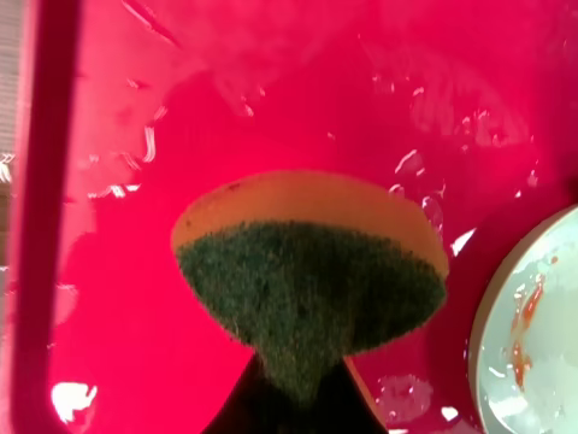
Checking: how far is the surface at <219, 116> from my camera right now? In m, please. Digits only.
0.180

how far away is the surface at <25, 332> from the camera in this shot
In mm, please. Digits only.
174

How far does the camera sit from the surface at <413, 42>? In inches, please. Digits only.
7.5

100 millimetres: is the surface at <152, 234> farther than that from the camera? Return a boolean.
True

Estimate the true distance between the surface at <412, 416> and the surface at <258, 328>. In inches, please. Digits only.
7.5

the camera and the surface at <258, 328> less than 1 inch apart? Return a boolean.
False

